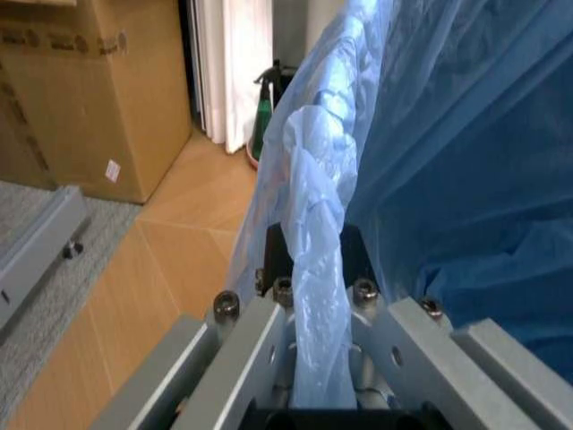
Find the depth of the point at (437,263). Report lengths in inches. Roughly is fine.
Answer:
10 in.
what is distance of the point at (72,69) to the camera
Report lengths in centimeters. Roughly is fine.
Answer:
63 cm.
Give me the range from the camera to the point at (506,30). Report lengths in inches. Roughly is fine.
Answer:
6 in.
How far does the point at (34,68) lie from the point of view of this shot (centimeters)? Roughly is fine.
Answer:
64 cm.
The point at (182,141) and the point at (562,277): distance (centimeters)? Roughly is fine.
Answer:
96 cm.
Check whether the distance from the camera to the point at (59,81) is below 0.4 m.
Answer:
Nope.
